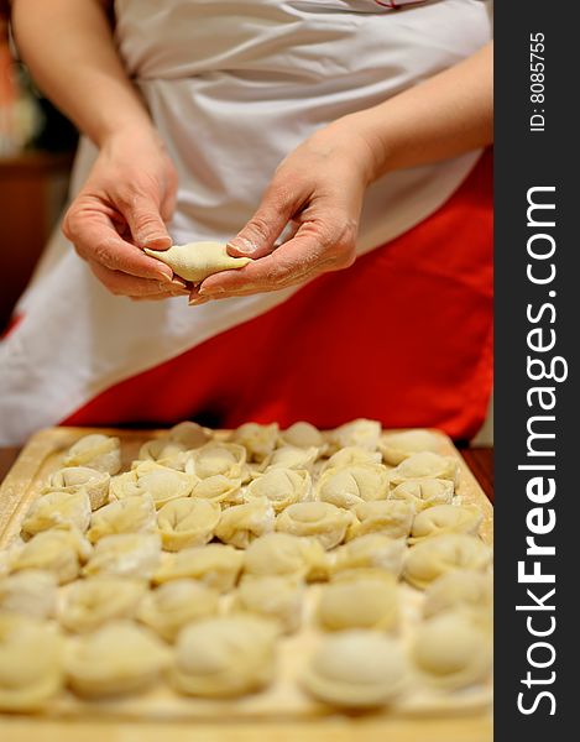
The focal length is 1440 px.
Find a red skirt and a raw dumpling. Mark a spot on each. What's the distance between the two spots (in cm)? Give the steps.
Red skirt: pixel (349, 341), depth ≈ 95.4 cm
Raw dumpling: pixel (198, 260), depth ≈ 82.2 cm
Gap in the image plane ≈ 10.1 cm
Depth gap = 95.4 - 82.2 = 13.2 cm
Distance = sqrt(gap in the image plane^2 + depth gap^2) = sqrt(10.1^2 + 13.2^2) = 16.6 cm
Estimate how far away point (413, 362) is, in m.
0.960
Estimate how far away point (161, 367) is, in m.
0.962
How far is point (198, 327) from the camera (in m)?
0.947
